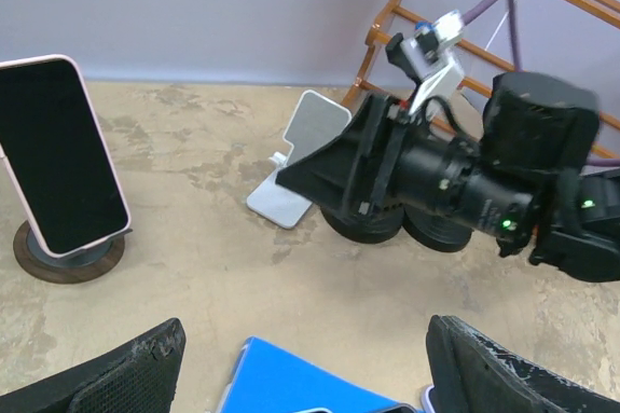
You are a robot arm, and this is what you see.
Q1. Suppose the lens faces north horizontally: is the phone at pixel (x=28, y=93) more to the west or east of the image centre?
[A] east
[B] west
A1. B

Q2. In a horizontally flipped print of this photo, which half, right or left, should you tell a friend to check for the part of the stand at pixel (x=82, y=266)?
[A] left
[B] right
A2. B

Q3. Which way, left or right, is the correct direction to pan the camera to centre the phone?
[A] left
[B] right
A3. A

